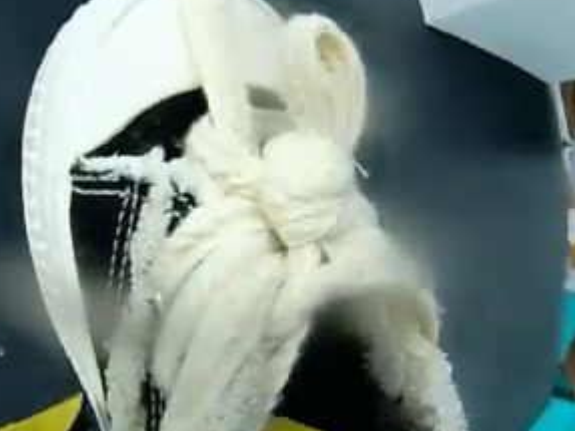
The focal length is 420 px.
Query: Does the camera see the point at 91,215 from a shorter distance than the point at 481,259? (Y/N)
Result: Y.
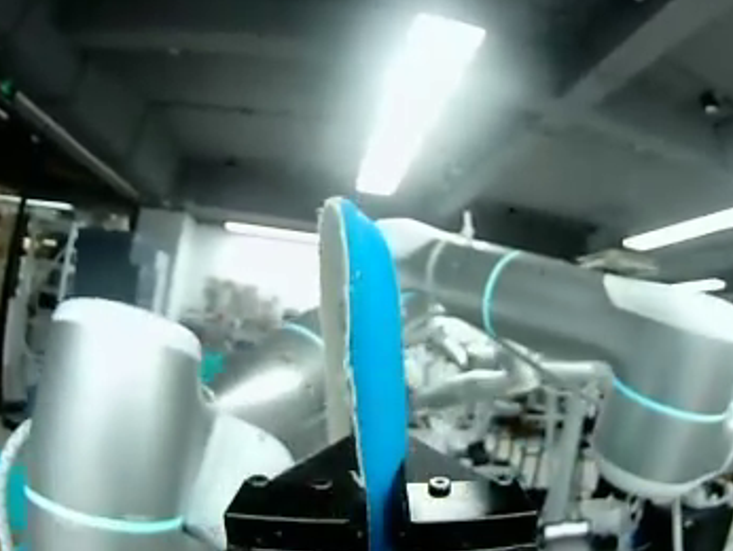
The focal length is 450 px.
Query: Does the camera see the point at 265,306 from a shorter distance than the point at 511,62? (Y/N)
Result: N.
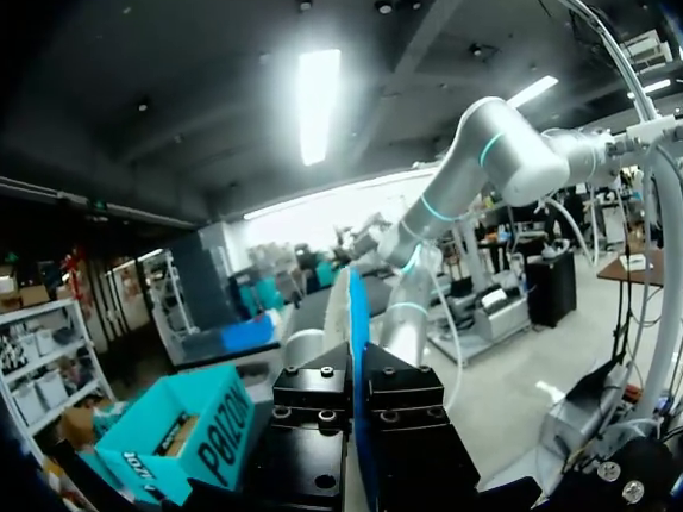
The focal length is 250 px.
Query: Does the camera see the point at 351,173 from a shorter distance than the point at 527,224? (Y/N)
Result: N.
